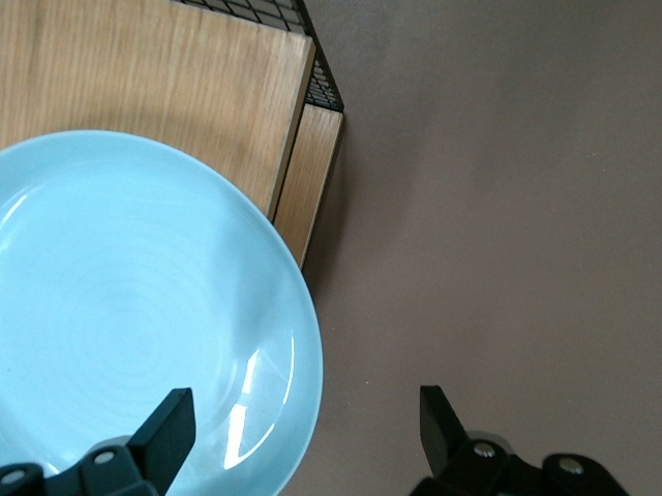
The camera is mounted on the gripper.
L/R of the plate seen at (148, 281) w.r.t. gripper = left
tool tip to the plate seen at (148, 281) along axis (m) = 0.016
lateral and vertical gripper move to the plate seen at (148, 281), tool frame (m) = 0.070 left; 0.044 up
